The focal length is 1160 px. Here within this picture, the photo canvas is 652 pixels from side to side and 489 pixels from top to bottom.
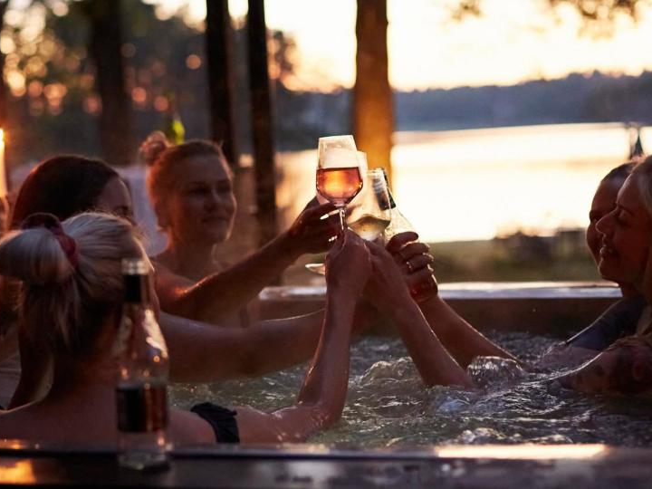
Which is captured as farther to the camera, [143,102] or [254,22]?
[143,102]

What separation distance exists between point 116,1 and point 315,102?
52.8 feet

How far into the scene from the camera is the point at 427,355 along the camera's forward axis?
282 centimetres

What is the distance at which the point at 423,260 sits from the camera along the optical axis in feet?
9.73

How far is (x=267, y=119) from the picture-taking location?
21.3 ft

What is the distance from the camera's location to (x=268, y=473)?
174 centimetres

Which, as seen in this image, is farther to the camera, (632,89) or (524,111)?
(524,111)

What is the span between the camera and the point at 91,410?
212cm

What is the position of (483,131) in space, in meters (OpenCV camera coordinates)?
(2.94, -2.11, 21.75)

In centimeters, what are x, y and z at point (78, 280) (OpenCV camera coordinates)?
(-43, 6, 202)

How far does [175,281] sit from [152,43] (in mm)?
33491

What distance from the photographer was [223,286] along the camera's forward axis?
366cm

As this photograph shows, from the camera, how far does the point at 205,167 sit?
4.06m

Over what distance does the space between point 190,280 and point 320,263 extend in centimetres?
118

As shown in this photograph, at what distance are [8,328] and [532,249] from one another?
29.7ft

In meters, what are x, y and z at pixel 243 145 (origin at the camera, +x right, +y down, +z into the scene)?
(-2.40, -2.88, 33.74)

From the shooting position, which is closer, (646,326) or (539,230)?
(646,326)

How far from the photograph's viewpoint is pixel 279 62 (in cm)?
2119

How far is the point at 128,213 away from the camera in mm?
3377

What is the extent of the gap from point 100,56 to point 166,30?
25.1 m

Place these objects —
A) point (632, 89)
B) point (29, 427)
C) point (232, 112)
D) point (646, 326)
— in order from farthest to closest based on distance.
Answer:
1. point (632, 89)
2. point (232, 112)
3. point (646, 326)
4. point (29, 427)

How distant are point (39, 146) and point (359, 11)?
27.2 meters

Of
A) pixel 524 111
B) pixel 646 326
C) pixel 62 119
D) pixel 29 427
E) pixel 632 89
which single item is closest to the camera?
pixel 29 427
